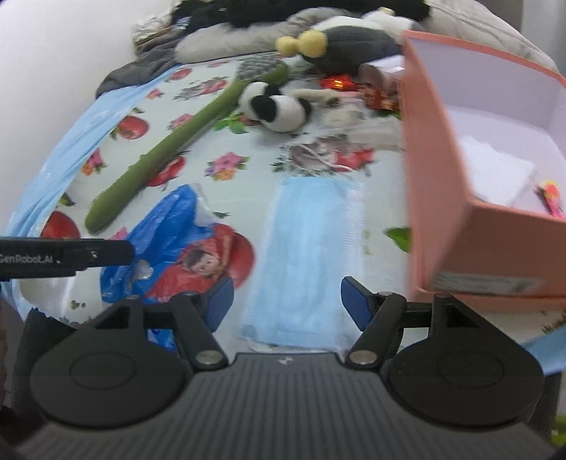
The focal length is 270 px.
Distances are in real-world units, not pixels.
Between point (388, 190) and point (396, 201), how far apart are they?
0.017 meters

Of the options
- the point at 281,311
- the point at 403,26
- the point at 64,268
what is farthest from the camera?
the point at 403,26

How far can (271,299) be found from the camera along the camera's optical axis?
211 mm

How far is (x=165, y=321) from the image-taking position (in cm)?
8.6

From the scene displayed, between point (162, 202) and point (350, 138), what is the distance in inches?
9.30

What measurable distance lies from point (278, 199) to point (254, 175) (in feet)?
0.171

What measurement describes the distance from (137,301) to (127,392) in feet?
0.156

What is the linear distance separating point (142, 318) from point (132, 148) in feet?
1.385

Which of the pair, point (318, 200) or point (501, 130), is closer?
point (318, 200)

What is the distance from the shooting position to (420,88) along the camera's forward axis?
19.7 centimetres

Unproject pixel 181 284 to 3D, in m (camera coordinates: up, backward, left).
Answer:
(-0.055, -0.207, 0.091)

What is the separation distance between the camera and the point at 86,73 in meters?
1.036

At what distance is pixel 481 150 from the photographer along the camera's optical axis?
0.265 m

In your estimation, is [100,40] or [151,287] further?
[100,40]

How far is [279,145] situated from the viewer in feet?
1.100

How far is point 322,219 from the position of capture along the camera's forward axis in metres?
0.253

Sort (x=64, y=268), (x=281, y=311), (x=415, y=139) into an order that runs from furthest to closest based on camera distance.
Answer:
(x=415, y=139) → (x=281, y=311) → (x=64, y=268)

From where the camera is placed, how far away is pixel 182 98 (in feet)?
1.605

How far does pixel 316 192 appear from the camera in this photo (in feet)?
0.905

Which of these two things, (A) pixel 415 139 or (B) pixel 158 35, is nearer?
(A) pixel 415 139

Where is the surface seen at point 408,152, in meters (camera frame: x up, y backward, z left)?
(0.075, -0.264, -0.135)

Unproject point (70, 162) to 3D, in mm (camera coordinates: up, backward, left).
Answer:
(129, -431, 487)

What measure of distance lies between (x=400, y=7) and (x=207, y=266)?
0.670 metres
